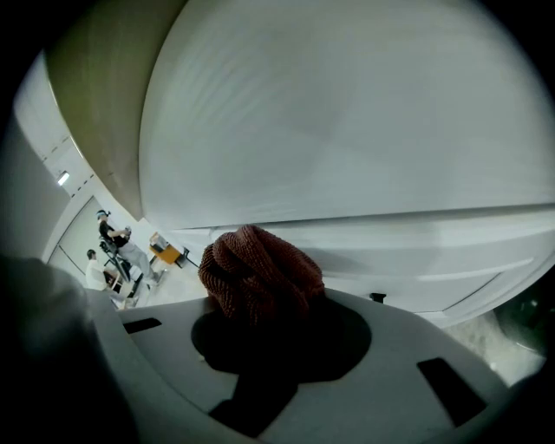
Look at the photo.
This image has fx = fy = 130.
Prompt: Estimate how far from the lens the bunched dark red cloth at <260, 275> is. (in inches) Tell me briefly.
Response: The bunched dark red cloth at <260, 275> lies at roughly 2.7 in from the camera.

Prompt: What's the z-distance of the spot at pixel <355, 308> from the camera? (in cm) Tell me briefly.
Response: The spot at pixel <355, 308> appears at a camera distance of 6.5 cm.

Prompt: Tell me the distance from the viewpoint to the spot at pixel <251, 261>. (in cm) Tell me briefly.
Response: The spot at pixel <251, 261> appears at a camera distance of 7.1 cm.

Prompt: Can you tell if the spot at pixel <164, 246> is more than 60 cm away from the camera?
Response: Yep.

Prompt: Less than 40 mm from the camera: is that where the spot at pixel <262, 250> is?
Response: Nope.

